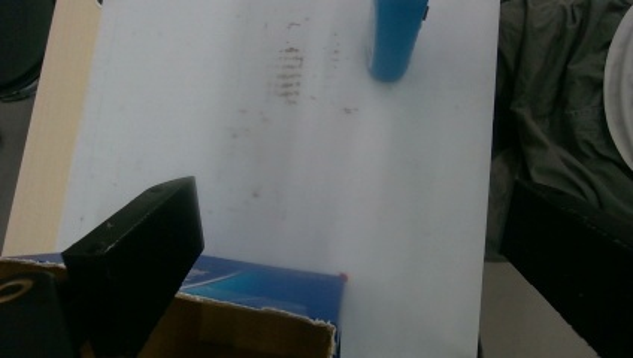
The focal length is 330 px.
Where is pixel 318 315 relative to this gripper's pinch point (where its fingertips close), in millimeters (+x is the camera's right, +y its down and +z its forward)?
(-8, 80, 95)

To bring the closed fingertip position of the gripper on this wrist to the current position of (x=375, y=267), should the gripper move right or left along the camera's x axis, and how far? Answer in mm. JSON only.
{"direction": "right", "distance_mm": 55}

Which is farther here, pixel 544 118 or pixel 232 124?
pixel 544 118

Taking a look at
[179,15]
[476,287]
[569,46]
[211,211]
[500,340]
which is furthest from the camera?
[500,340]

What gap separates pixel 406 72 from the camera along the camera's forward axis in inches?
14.91

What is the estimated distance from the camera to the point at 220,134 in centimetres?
39.2

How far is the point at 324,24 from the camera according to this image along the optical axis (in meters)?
0.40

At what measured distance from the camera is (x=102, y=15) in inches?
16.83

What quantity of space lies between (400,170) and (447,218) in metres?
0.07

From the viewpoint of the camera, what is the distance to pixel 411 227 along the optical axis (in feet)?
1.17

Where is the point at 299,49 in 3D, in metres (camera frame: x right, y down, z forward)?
(-0.021, -0.158, 0.395)

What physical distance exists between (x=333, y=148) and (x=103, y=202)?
0.952ft

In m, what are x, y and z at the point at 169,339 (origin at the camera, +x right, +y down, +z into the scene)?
(-0.148, 0.160, 0.322)

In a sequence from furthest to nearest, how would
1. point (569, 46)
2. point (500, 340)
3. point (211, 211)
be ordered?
point (500, 340) → point (569, 46) → point (211, 211)

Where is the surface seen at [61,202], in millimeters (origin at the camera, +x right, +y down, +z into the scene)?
(-322, 29, 406)

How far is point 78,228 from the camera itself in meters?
0.40

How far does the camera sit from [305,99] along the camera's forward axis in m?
0.39

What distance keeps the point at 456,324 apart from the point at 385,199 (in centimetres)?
15.1

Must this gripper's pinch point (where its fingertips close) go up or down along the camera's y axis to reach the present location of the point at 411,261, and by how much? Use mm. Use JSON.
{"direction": "down", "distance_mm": 83}

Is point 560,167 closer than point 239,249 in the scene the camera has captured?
No

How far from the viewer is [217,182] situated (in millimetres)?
385

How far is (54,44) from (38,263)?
1.204 feet

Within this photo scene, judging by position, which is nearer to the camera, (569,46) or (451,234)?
(451,234)

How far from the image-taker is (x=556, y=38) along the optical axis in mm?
483

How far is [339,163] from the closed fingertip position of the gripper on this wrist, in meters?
0.26

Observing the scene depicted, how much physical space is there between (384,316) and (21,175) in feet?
1.60

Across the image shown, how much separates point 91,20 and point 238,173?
11.93 inches
